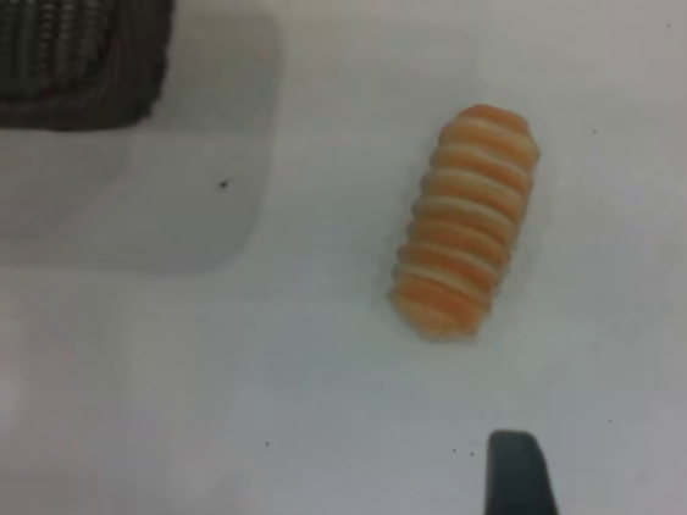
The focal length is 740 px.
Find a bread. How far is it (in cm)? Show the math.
Position in the image: (466, 220)
Edge pixels: (427, 337), (502, 110)
Size in pixels = sqrt((502 - 427)^2 + (337 - 110)^2) = 239 px
Actual size ≈ 14.5 cm
Distance from the camera = focal length * actual size / size in pixels = 740 * 14.5 / 239 = 44.9 cm
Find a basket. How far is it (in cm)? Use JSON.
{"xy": [72, 60], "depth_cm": 46.9}
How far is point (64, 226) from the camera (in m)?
0.488
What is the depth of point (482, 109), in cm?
45.0
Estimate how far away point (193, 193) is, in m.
0.488
